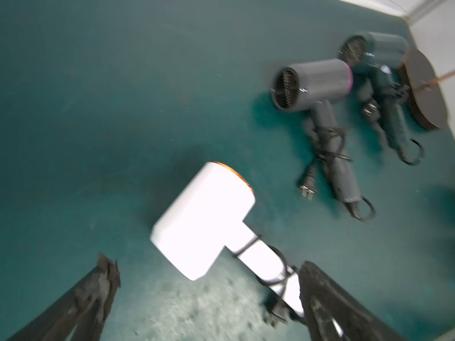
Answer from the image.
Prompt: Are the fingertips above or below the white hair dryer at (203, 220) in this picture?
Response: In the picture, the fingertips are below the white hair dryer at (203, 220).

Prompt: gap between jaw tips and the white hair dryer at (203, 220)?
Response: Estimated at 106 millimeters.

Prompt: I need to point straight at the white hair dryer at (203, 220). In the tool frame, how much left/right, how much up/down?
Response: The gripper should go 4 millimeters left and 52 millimeters down.

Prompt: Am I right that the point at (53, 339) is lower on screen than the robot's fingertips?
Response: Yes.

